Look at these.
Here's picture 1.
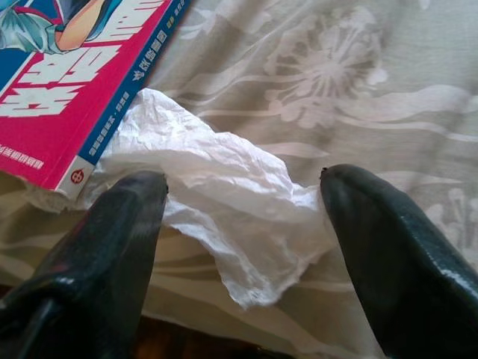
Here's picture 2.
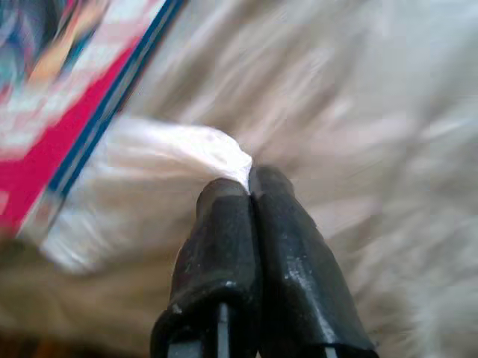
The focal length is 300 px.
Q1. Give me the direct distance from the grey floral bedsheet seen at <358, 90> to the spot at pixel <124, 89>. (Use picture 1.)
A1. Best guess: 10 centimeters.

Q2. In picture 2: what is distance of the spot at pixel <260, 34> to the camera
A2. It's about 13 centimeters away.

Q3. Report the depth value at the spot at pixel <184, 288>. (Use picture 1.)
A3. The spot at pixel <184, 288> sits about 12 centimeters away.

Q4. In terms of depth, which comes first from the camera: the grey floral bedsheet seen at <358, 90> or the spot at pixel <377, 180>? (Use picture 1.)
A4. That's the spot at pixel <377, 180>.

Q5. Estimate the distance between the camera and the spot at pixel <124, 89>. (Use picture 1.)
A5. 13 centimeters.

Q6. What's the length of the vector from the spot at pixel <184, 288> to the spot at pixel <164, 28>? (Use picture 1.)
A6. Roughly 12 centimeters.

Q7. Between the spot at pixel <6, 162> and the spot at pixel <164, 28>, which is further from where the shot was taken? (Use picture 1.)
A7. The spot at pixel <164, 28> sits farther back.

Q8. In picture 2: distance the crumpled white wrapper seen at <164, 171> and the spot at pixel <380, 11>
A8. About 11 centimeters apart.

